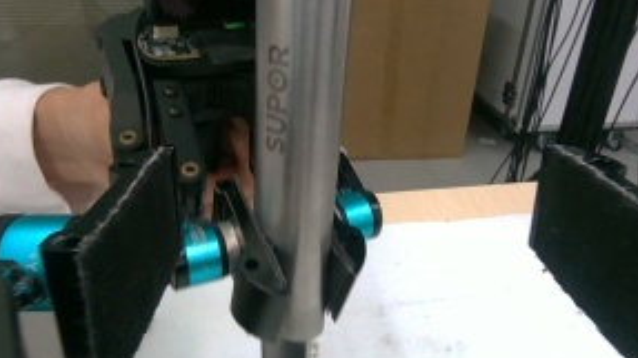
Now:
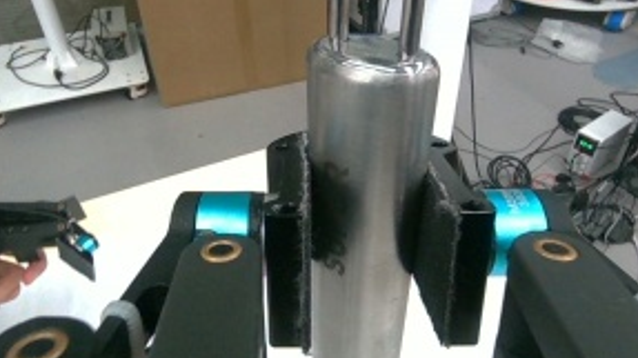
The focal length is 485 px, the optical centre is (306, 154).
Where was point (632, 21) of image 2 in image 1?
out of view
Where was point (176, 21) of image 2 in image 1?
hidden
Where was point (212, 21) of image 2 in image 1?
[360, 86]
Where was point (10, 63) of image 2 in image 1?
hidden
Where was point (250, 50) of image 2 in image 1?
[390, 119]
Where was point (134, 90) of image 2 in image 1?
hidden
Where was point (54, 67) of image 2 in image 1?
hidden
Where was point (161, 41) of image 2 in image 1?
hidden
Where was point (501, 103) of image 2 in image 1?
out of view
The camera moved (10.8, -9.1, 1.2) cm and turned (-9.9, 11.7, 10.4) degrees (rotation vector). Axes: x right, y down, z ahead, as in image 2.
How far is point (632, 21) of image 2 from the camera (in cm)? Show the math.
Same point in image 1: out of view, so can't triangulate
Depth ≈ 258.4 cm
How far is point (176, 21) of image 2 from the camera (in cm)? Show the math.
Same point in image 1: hidden, so can't triangulate
Depth ≈ 184.1 cm
